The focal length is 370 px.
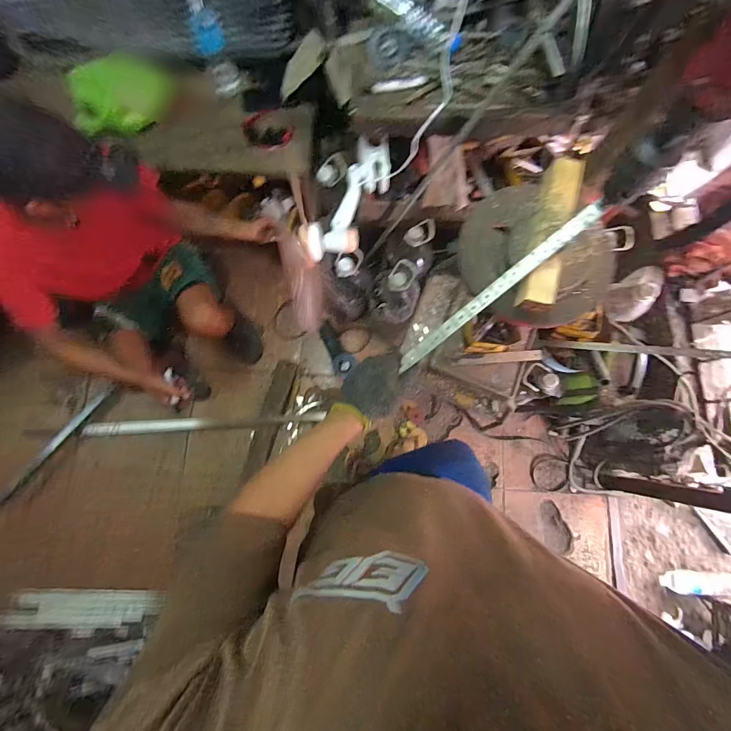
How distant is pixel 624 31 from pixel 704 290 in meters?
0.760

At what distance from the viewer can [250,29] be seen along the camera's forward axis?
40.95 inches

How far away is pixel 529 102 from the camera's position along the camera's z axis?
0.787 metres

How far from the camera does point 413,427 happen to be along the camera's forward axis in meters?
1.379

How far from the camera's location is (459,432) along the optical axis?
4.610 feet

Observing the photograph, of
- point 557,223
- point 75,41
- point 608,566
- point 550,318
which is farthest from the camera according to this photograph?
point 608,566

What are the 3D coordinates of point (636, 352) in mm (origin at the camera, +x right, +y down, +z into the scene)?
(752, -37, 1020)

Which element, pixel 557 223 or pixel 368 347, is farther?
pixel 368 347

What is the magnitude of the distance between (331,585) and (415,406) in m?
1.156

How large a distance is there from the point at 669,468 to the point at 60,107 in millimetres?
2068

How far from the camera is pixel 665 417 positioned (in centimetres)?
101.8

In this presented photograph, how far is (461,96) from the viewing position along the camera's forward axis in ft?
2.470

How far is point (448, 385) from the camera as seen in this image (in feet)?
4.525

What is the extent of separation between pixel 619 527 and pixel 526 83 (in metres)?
1.423

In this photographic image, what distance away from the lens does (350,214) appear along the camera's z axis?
86.8cm

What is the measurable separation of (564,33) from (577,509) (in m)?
1.379

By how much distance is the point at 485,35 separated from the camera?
76.5 cm

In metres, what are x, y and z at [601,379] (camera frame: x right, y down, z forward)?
(0.654, 0.038, 1.020)

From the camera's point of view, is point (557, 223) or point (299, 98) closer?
point (557, 223)

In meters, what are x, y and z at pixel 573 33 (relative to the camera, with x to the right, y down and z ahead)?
(0.383, -0.612, 0.676)

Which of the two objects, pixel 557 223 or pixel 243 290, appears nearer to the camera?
pixel 557 223

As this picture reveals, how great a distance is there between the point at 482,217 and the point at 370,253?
25.39 inches

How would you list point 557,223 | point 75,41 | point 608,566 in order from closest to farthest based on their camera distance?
1. point 557,223
2. point 75,41
3. point 608,566
